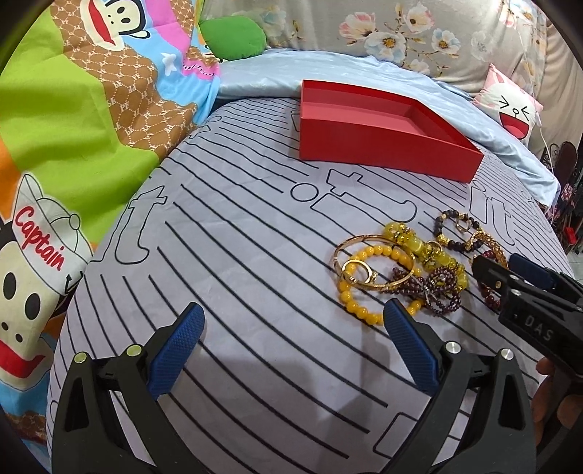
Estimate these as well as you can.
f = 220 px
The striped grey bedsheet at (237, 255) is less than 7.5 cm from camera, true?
No

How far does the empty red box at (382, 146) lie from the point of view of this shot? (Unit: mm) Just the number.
211

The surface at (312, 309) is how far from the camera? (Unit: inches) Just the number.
5.2

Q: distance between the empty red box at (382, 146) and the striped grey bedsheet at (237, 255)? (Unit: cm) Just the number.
18.3

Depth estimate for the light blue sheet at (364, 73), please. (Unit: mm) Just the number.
548

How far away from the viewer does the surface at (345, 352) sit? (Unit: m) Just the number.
0.114

